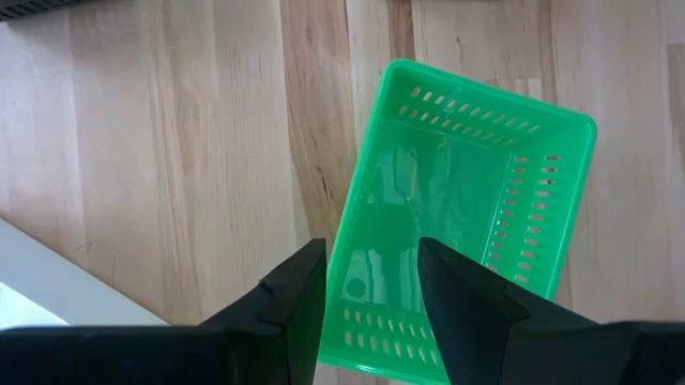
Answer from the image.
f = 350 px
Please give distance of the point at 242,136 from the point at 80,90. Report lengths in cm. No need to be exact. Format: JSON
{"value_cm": 10}
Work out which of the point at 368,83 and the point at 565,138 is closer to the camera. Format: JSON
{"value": "point at 565,138"}
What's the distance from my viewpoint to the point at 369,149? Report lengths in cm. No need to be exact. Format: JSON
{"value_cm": 16}
